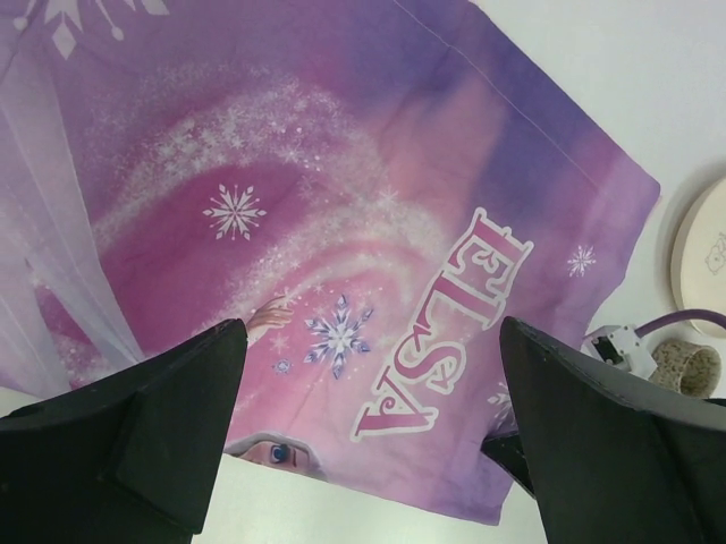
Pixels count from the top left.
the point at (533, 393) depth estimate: 11.8 cm
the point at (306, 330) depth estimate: 35.5 cm
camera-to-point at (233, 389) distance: 13.7 cm
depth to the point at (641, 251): 48.0 cm
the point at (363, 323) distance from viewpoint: 37.0 cm
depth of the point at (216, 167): 31.3 cm
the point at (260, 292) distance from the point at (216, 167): 9.7 cm
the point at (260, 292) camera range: 33.8 cm
